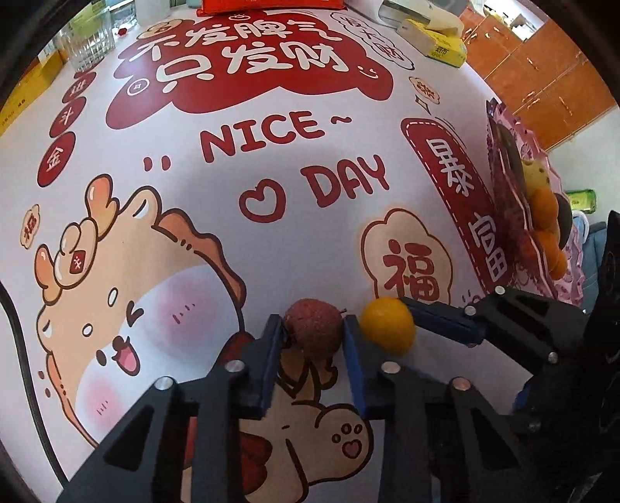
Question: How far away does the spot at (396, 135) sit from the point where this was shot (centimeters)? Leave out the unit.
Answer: 18.6

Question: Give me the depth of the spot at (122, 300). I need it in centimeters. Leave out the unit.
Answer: 10.8

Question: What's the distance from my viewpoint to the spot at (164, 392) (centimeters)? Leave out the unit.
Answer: 6.0

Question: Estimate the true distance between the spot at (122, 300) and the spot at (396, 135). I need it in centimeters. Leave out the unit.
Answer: 24.8

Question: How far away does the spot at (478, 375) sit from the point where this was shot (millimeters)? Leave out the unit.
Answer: 156

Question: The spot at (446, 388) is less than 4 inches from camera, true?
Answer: Yes

